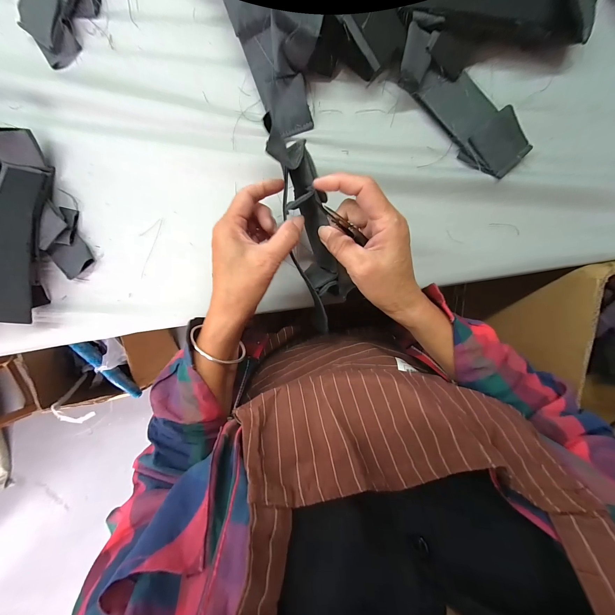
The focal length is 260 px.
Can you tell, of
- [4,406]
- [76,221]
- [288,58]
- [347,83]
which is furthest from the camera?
[4,406]

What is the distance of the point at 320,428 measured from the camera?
0.19 m

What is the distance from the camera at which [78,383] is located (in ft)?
3.21

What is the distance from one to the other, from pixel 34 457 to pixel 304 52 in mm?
2037

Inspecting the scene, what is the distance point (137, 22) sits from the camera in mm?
295

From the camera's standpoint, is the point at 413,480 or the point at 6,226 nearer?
the point at 413,480

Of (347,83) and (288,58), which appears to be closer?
(288,58)

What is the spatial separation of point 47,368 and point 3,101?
1.02 meters

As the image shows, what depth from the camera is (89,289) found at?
1.125 feet

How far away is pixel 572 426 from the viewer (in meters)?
0.23

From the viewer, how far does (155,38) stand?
11.69 inches

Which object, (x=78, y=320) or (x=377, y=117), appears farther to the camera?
(x=78, y=320)

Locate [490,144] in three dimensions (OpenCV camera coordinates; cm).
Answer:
(18.9, -16.8, 26.9)

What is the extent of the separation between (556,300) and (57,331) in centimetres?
64.0

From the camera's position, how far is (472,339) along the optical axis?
0.25 m

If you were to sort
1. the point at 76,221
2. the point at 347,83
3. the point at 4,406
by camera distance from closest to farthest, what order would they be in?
the point at 347,83
the point at 76,221
the point at 4,406

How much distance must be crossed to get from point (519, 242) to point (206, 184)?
0.37 meters

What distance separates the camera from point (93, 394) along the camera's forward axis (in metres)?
1.03

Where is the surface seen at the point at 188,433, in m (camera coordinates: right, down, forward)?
(-0.113, 0.119, 0.245)

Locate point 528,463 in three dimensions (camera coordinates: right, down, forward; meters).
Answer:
(0.137, 0.097, 0.161)

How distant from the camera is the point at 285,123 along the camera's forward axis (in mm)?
289

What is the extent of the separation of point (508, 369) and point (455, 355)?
0.06 meters

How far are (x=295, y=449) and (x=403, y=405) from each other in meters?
0.08
